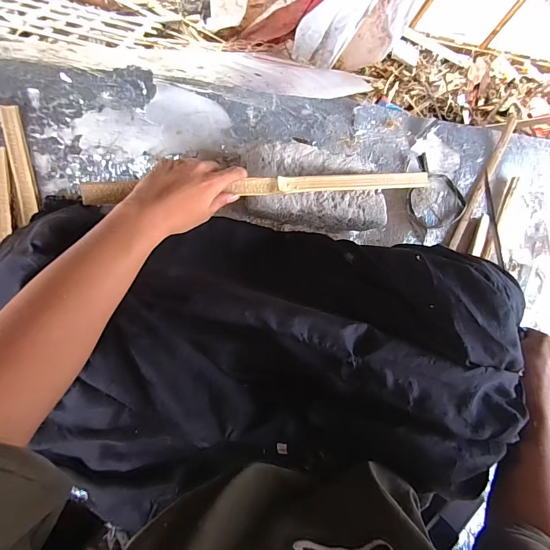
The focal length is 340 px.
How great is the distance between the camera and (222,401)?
413 millimetres

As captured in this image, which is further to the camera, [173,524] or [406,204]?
[406,204]

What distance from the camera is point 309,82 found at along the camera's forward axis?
2.874 feet

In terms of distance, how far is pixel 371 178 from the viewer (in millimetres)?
547

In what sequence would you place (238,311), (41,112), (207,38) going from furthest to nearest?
1. (207,38)
2. (41,112)
3. (238,311)

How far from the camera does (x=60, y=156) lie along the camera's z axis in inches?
21.82

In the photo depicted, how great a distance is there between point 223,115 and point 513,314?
0.561 meters

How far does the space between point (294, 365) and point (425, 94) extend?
3.983 ft

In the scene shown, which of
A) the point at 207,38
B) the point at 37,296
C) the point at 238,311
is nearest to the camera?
the point at 37,296

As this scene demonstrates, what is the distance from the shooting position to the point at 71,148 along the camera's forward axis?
1.832ft

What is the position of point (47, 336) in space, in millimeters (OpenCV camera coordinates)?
(-180, 49, 285)

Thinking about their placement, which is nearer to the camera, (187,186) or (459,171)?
(187,186)

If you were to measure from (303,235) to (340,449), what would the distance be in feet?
1.088

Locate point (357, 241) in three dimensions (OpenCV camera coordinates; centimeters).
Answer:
(16.2, -6.5, 64.4)

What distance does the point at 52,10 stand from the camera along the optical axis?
3.681 ft

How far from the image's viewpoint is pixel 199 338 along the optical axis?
400mm

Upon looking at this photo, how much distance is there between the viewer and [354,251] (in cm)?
49.8

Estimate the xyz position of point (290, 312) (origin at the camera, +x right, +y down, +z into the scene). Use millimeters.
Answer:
(20, 43, 391)

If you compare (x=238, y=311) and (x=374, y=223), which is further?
(x=374, y=223)

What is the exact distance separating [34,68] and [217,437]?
0.640m

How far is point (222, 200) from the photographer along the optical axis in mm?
458

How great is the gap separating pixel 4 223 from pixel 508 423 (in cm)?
75.1

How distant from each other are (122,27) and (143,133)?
0.887 m
